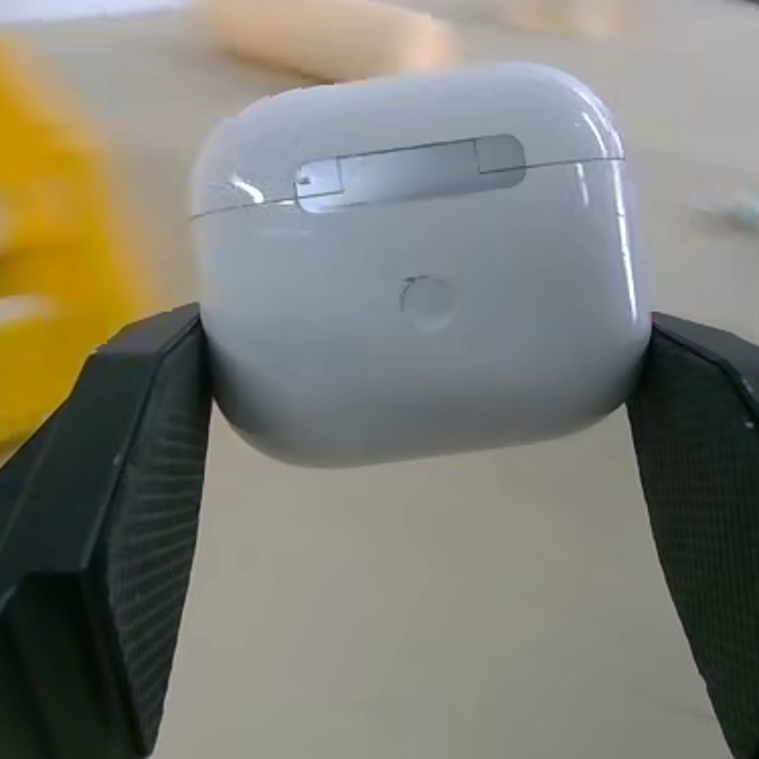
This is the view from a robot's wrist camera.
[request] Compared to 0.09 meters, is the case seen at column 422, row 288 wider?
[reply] No.
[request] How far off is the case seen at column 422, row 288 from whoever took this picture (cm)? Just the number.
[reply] 9.0
